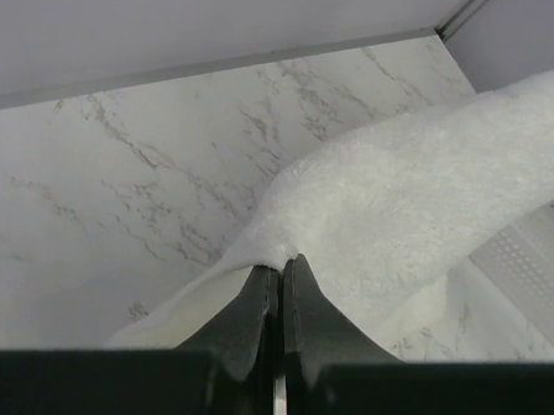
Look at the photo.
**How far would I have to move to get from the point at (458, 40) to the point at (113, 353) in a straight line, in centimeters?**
around 98.0 centimeters

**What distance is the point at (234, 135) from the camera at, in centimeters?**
around 56.3 centimeters

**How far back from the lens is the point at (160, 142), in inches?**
around 20.3 inches

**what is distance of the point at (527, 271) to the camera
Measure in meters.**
around 0.607 meters

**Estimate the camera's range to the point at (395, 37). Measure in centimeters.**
around 78.8 centimeters

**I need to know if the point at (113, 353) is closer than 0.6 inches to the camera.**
no

